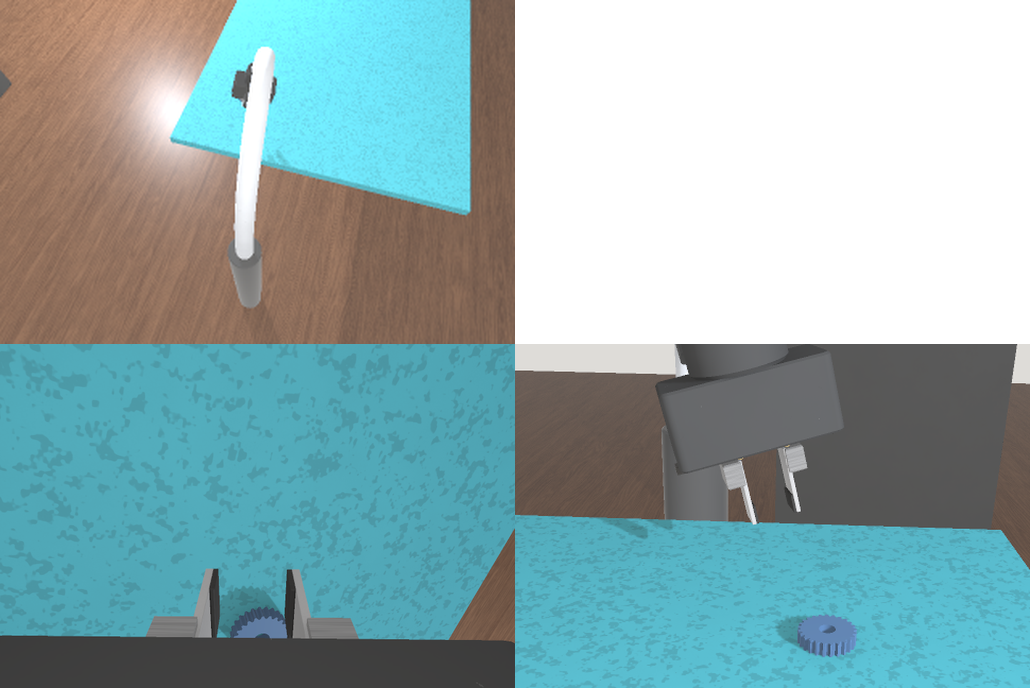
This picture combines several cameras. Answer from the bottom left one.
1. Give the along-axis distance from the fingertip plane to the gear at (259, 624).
The approach-axis offset between the TCP and the gear at (259, 624) is 6.0 cm.
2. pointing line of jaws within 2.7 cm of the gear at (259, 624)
No
